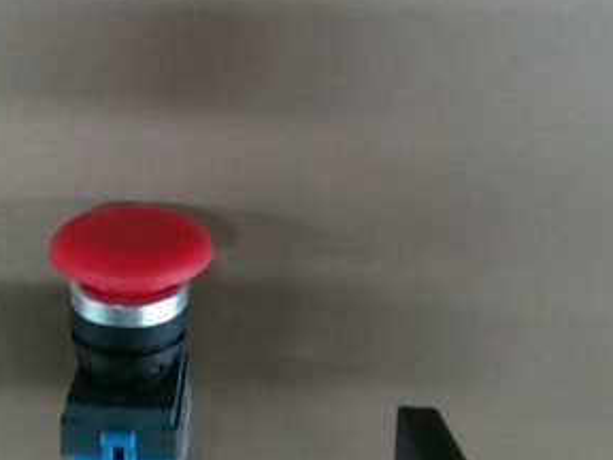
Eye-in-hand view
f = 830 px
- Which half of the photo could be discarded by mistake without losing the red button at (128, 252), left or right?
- Right
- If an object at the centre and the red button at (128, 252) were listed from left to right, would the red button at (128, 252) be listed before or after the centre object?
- Before
